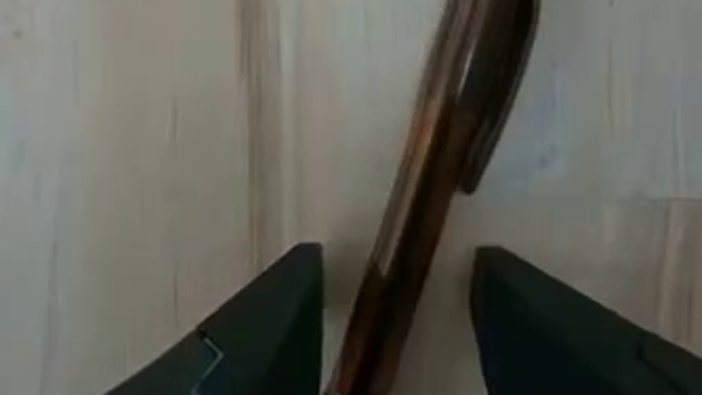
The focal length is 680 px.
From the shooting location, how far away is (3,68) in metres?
0.108

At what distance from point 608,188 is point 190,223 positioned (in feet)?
0.217

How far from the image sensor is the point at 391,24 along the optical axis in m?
0.108

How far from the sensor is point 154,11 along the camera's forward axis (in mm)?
108

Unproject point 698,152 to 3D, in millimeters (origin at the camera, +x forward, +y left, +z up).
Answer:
(107, -54, 7)

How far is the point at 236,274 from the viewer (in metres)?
0.108

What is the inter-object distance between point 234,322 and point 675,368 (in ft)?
0.152

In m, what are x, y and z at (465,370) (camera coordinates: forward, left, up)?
(0.109, -0.018, -0.027)

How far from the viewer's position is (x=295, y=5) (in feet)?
0.355

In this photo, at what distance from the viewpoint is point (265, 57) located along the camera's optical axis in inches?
4.26

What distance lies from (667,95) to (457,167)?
1.41 inches

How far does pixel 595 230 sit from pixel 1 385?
0.318ft

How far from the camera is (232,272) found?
10.8 centimetres

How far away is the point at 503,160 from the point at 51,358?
78 mm

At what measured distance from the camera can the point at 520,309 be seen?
0.282ft

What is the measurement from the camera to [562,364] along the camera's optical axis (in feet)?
0.244

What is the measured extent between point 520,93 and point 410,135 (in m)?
0.019

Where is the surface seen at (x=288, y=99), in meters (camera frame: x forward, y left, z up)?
(0.108, 0.010, 0.016)
